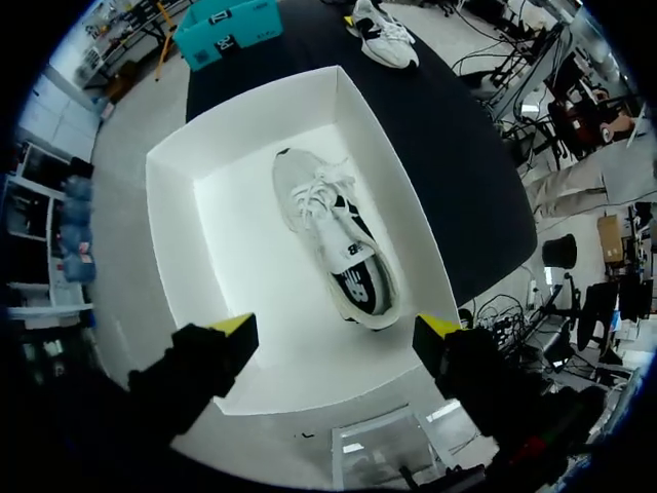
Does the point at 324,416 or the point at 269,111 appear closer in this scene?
the point at 269,111

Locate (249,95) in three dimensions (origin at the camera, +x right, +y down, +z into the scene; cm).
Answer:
(-11.0, -19.5, 22.2)

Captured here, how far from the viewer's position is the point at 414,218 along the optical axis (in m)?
0.231

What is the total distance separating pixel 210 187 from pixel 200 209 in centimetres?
4.4

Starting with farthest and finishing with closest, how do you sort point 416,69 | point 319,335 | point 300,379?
point 416,69, point 319,335, point 300,379

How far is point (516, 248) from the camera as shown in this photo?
0.352 m

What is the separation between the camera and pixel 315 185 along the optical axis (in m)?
0.272

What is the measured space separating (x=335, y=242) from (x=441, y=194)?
243mm

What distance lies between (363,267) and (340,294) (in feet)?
0.216

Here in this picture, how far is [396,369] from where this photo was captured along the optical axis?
202 millimetres

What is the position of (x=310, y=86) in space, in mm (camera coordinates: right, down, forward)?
(-32, -222, 250)

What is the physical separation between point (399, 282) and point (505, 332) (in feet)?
4.504

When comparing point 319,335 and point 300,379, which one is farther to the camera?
point 319,335

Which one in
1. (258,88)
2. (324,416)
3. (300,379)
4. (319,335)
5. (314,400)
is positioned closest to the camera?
(314,400)

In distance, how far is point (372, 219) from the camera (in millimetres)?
350

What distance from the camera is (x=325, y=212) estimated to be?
269mm

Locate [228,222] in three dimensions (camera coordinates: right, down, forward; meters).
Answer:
(-0.181, -0.034, 0.343)

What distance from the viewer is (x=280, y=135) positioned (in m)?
0.340

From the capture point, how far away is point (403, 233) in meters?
0.280

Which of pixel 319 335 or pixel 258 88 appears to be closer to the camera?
pixel 258 88

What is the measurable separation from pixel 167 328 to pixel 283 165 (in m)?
1.410

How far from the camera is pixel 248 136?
1.003ft

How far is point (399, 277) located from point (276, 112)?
0.326 m
